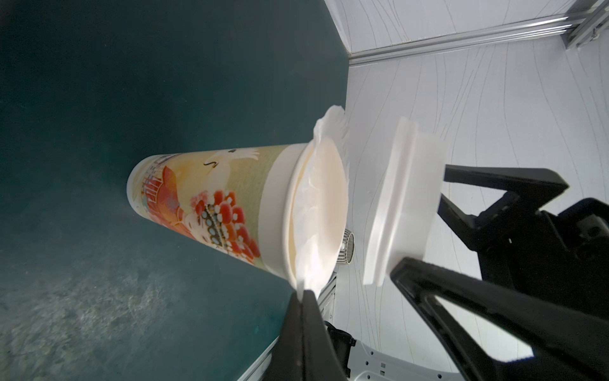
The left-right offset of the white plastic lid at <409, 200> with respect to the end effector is 0.047 m to the right.
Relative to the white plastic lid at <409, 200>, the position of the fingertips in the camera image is lower.
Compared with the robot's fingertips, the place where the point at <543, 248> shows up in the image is higher.
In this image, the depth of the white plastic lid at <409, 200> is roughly 0.093 m.
